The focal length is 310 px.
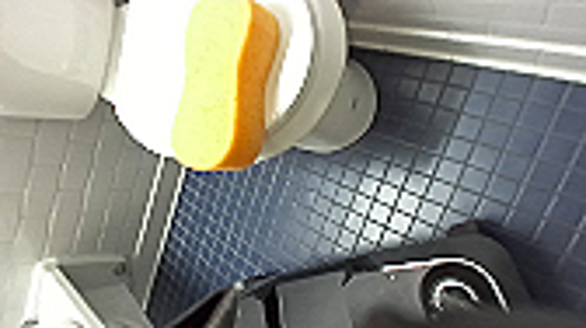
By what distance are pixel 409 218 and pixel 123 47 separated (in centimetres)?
75.6

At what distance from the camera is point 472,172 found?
66.6 centimetres

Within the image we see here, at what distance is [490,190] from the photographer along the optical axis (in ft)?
2.124

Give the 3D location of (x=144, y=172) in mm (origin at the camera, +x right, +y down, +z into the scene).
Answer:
(-514, 22, 1119)

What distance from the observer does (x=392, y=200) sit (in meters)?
0.770

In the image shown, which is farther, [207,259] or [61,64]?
[207,259]

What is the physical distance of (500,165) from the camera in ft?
2.076

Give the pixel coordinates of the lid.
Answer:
[148, 78]

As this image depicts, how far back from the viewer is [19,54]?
0.563 m

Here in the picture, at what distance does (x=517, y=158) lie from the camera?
615mm

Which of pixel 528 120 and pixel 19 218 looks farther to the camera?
pixel 19 218

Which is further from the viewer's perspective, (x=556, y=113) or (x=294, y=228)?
(x=294, y=228)

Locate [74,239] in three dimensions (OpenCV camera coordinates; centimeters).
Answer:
(-68.7, 23.7, 99.3)

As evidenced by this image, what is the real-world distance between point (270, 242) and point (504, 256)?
0.647 m

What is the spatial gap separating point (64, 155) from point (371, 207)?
0.887 m

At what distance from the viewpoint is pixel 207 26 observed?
39.5cm

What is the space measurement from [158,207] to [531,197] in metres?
1.179

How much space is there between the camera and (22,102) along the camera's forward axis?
641 millimetres
